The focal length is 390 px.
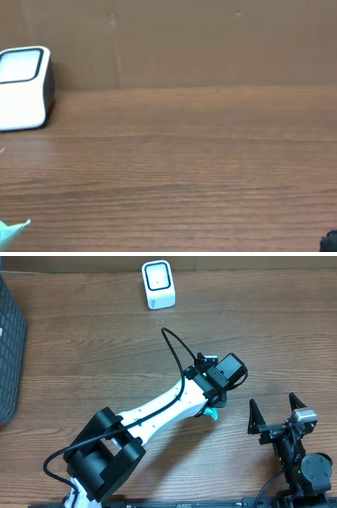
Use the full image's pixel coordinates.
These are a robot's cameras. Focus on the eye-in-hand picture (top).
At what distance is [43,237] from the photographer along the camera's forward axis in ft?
1.161

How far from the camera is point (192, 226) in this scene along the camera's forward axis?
35.8 centimetres

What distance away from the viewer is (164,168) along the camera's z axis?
43.8 centimetres

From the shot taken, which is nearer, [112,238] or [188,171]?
[112,238]

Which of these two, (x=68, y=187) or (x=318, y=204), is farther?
(x=68, y=187)

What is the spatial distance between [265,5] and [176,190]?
0.314 meters

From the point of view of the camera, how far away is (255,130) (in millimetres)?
501

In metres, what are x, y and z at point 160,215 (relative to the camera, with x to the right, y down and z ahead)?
(-0.009, 0.085, 0.373)

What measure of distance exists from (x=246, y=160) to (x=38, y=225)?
232mm

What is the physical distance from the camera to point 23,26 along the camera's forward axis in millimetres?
617

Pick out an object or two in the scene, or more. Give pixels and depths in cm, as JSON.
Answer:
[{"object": "scanner", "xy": [17, 87], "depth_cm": 51.4}]

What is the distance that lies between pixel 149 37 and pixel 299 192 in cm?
33.3

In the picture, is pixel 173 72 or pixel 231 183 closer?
pixel 231 183

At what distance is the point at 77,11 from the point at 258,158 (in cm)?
36.1

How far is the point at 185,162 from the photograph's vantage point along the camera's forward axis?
1.462 ft

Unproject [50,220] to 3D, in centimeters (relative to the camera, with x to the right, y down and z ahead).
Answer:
(-11.6, 9.2, 37.3)

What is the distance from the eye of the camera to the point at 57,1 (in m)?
0.590

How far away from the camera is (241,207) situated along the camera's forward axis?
1.232ft
